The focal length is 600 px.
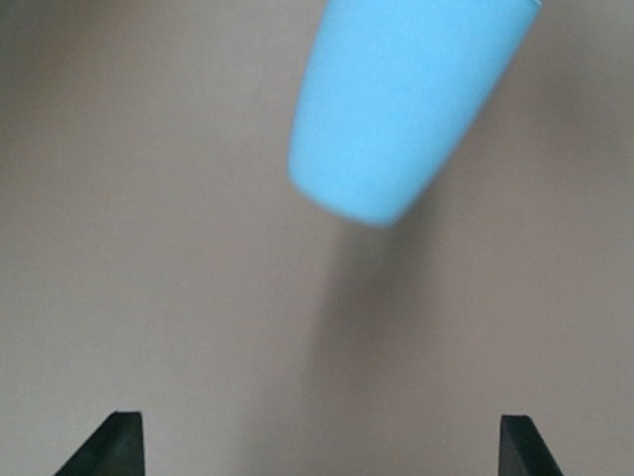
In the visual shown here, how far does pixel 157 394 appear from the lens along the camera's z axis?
459mm

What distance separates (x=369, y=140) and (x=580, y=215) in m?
0.415

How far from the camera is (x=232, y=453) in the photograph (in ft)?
1.474

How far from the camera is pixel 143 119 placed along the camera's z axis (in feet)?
1.850

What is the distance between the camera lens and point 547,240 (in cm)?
58.7

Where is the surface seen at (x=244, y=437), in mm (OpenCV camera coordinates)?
(-52, 145, 455)

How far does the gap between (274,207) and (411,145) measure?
0.281 meters

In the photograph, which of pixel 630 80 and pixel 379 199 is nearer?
pixel 379 199

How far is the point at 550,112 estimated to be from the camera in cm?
67.2

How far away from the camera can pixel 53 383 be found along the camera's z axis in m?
0.450

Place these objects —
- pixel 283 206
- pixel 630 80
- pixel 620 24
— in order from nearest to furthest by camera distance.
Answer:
pixel 283 206 → pixel 630 80 → pixel 620 24

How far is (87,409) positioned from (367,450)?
0.205 meters

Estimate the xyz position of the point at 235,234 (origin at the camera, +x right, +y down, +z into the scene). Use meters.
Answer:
(-0.070, -0.004, 0.529)

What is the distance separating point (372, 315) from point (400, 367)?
5.0cm

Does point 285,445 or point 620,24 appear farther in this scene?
point 620,24

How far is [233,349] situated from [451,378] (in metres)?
0.180

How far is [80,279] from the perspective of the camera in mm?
487

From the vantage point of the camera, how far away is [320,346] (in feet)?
1.632

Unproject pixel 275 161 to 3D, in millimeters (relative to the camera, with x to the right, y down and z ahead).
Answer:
(-38, -73, 572)

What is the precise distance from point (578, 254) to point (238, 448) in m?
0.371

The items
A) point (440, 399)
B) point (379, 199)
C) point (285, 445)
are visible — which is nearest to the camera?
point (379, 199)

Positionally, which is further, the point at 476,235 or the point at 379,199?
the point at 476,235

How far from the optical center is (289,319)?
50.2 centimetres
